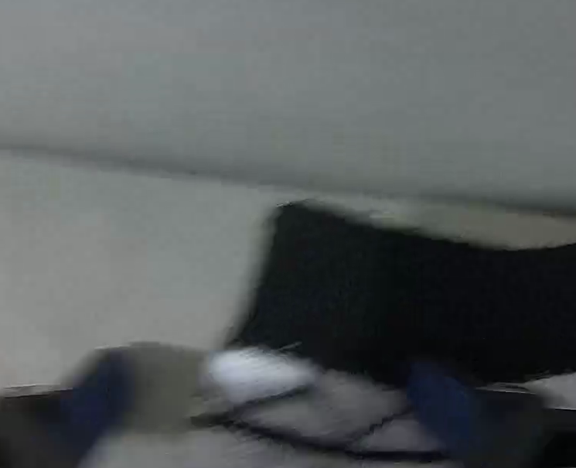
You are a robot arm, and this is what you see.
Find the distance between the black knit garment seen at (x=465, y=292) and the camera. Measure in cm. 17.7 centimetres.
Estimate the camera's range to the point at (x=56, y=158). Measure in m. 0.219 metres.
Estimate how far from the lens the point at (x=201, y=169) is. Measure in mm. 219 millimetres.
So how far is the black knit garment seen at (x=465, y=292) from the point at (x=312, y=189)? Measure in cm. 7.2 centimetres.
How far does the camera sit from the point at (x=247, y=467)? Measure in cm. 13.8 centimetres.
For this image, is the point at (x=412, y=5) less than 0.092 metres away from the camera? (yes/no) No.
